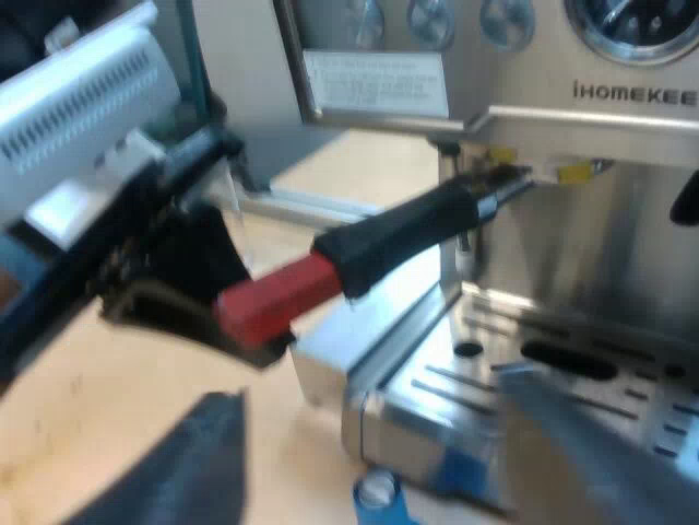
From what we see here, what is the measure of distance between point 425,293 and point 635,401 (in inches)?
6.54

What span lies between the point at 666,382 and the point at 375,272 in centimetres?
19.6

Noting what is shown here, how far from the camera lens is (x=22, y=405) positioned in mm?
535

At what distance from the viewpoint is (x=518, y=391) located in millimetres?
105

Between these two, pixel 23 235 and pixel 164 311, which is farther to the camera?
pixel 164 311

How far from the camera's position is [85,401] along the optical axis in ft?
1.722

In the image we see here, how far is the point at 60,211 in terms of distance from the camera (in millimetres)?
254

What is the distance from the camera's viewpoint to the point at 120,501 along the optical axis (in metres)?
0.084

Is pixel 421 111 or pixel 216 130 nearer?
pixel 421 111

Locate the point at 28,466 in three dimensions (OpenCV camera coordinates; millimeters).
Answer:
(-234, 136, 477)

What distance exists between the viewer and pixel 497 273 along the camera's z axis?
0.443 meters

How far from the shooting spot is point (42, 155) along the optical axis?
0.227 metres

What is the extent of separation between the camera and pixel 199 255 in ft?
0.903

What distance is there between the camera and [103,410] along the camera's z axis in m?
0.512

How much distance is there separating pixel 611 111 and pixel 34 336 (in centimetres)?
21.5

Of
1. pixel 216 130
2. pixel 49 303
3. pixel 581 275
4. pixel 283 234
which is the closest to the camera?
pixel 49 303

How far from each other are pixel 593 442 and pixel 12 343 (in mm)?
210

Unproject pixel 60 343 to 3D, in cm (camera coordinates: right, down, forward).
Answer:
(-26.6, 6.1, 59.8)

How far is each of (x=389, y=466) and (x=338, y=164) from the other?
0.485 meters

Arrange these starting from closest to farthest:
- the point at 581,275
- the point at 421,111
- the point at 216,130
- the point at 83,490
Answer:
the point at 421,111 → the point at 216,130 → the point at 581,275 → the point at 83,490

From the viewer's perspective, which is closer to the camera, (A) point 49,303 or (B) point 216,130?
(A) point 49,303

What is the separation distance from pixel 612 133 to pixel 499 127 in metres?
0.042

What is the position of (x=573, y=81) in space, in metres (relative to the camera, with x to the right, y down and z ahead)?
(0.072, -0.065, 0.226)
